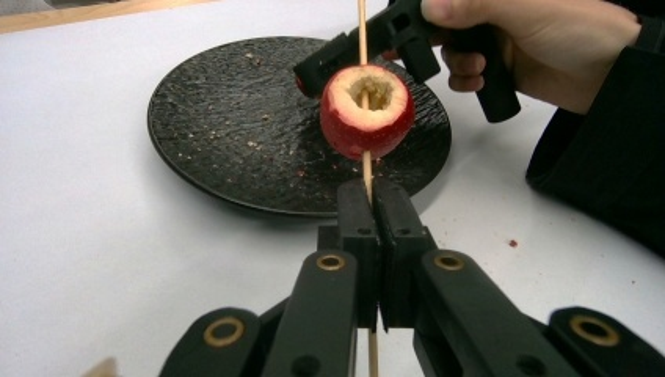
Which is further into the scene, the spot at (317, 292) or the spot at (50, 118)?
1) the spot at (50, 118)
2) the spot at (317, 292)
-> 1)
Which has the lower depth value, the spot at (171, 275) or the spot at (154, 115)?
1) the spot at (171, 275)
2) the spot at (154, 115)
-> 1)
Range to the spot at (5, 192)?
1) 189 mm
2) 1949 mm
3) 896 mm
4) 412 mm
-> 1)
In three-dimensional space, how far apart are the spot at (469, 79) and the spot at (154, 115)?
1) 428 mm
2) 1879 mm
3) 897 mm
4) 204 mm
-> 4)
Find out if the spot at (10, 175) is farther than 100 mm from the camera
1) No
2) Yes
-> 2)
